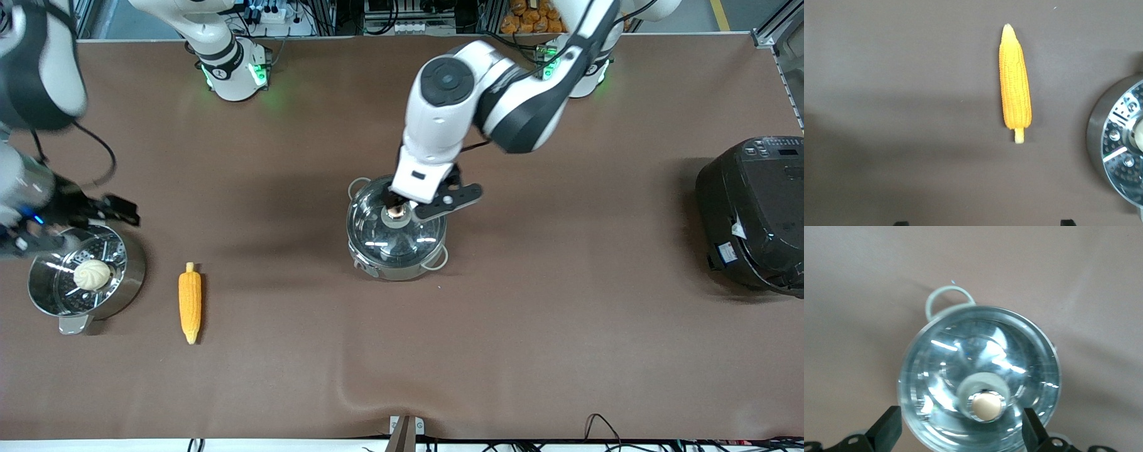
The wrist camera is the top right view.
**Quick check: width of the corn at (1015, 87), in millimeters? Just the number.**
49

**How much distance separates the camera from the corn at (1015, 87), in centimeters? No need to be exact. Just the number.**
44

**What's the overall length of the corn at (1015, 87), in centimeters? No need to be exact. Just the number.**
21

